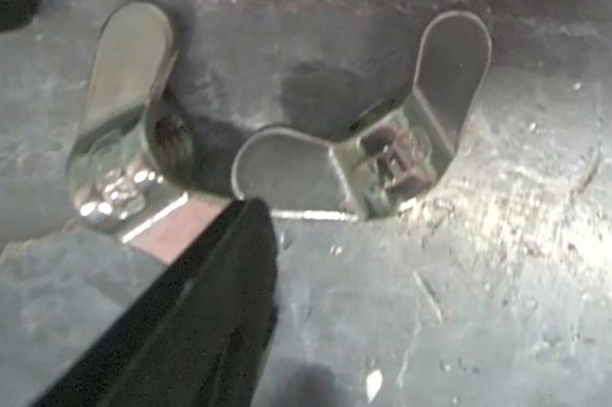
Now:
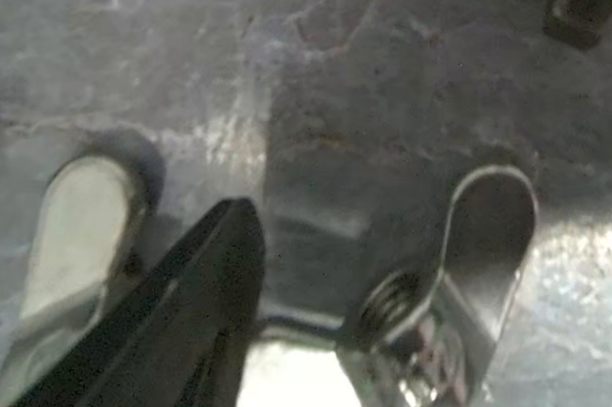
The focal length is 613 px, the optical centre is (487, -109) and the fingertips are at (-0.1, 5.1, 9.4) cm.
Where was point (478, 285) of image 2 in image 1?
[442, 105]
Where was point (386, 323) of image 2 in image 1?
[366, 124]
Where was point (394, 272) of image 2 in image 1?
[375, 102]
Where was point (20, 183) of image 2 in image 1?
[80, 30]
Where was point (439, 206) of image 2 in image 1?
[411, 50]
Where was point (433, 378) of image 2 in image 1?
[404, 161]
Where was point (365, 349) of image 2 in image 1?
[350, 145]
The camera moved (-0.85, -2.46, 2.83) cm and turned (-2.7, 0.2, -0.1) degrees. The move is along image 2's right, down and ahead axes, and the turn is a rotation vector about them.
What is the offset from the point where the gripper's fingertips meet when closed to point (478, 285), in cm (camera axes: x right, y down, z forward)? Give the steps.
Match in image 1: (442, 105)
Lens distortion: small
With the camera's turn undone = (442, 105) rotated by (2.7, -0.2, 0.1) degrees = (440, 73)
Shift in y = 73 - 285 = -212 px
Pixels from centre = 73 - (-109) = 182 px
Depth = (focal length * move down - pixels from centre * move ahead) / shift = (613 * (-2.46) - 182 * 2.83) / (-212) = (-1507.98 - 515.06) / (-212) = -2023.04 / (-212) = 9.5 cm
Right of the camera ≈ -0.2 cm
Down from the camera ≈ 5.7 cm
Offset = (right, down, depth) - fingertips = (-0.2, 5.7, 9.5) - (-0.1, 5.1, 9.4) = (-0.1, 0.6, 0.1) cm
Would the fingertips close on that exact spot? yes
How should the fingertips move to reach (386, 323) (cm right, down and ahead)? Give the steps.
Match in image 1: (366, 124)
Lens distortion: small
With the camera's turn undone = (366, 124) rotated by (2.7, -0.2, 0.1) degrees = (365, 91)
Shift in y = 91 - 323 = -232 px
Pixels from centre = 91 - (-109) = 200 px
Depth = (focal length * move down - pixels from centre * move ahead) / shift = (613 * (-2.46) - 200 * 2.83) / (-232) = (-1507.98 - 566) / (-232) = -2073.98 / (-232) = 8.9 cm
Right of the camera ≈ -1.5 cm
Down from the camera ≈ 5.9 cm
Offset = (right, down, depth) - fingertips = (-1.5, 5.9, 8.9) - (-0.1, 5.1, 9.4) = (-1.4, 0.8, -0.5) cm
Would the fingertips close on that exact spot? yes
